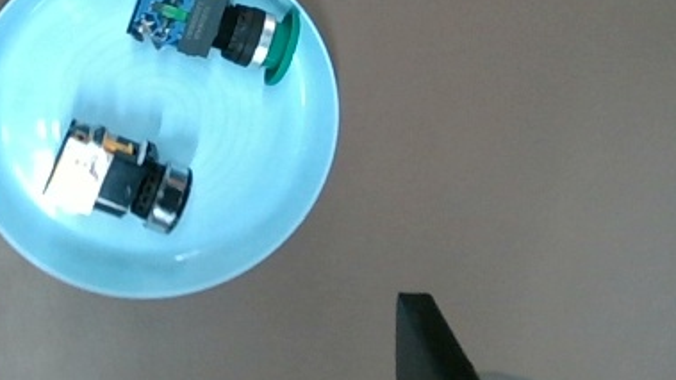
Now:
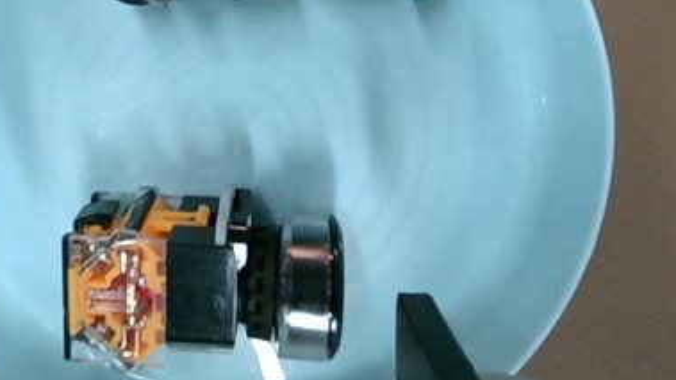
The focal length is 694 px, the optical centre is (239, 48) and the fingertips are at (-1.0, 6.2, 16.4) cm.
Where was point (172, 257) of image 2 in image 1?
[113, 164]
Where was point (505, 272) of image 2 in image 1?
[255, 225]
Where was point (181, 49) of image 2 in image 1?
[145, 64]
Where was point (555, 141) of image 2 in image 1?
[301, 170]
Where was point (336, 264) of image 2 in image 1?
[186, 193]
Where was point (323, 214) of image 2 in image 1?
[185, 167]
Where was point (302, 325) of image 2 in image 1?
[159, 216]
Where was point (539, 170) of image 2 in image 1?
[289, 182]
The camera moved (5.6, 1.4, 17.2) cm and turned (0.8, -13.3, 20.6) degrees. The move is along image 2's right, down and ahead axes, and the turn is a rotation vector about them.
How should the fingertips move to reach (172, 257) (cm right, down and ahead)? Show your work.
Same point in image 1: (113, 164)
Lens distortion: small
With the camera's turn undone = (113, 164) rotated by (-0.8, 13.3, -20.6) degrees = (322, 181)
Parallax in x = 322 - 172 = 150 px
Pixels from centre = 322 - 239 = 83 px
Depth = (focal length * move right - pixels from centre * move ahead) / parallax = (694 * 5.6 - 83 * 17.2) / 150 = (3886.4 - 1427.6) / 150 = 2458.8 / 150 = 16.4 cm
Right of the camera = (x - centre x) * depth / focal length = (172 - 239) * 16.4 / 694 = -1.6 cm
Down from the camera = (y - centre y) * depth / focal length = (257 - 48) * 16.4 / 694 = 4.9 cm
From the fingertips = (right, down, depth) - fingertips = (-1.6, 4.9, 16.4) - (-1.0, 6.2, 16.4) = (-0.6, -1.3, 0.0) cm
Between the fingers? maybe
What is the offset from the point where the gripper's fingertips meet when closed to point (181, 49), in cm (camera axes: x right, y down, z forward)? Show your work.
Same point in image 1: (145, 64)
Lens distortion: small
With the camera's turn undone = (145, 64) rotated by (-0.8, 13.3, -20.6) degrees = (317, 77)
Parallax in x = 317 - 181 = 136 px
Pixels from centre = 317 - 239 = 78 px
Depth = (focal length * move right - pixels from centre * move ahead) / parallax = (694 * 5.6 - 78 * 17.2) / 136 = (3886.4 - 1341.6) / 136 = 2544.8 / 136 = 18.7 cm
Right of the camera = (x - centre x) * depth / focal length = (181 - 239) * 18.7 / 694 = -1.6 cm
Down from the camera = (y - centre y) * depth / focal length = (49 - 48) * 18.7 / 694 = 0.0 cm
From the fingertips = (right, down, depth) - fingertips = (-1.6, 0.0, 18.7) - (-1.0, 6.2, 16.4) = (-0.6, -6.2, 2.3) cm
Between the fingers? no
